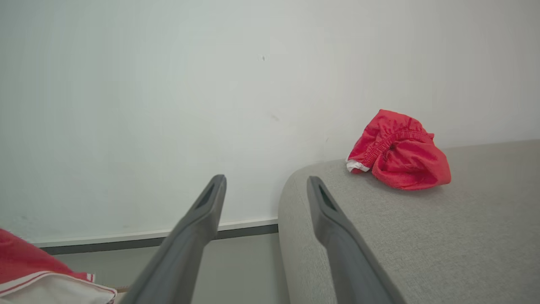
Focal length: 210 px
What's the z-distance of point [420, 270] from the camera?
(A) 9.0 inches (B) 2.8 inches (C) 16.3 inches (D) 5.0 inches
A
How far is point [453, 171] from me, looking through this camera?
(A) 28.6 inches (B) 107.8 inches (C) 14.8 inches (D) 55.6 inches
C
point [293, 217] or point [133, 69] nearer to camera
(A) point [133, 69] (B) point [293, 217]
B
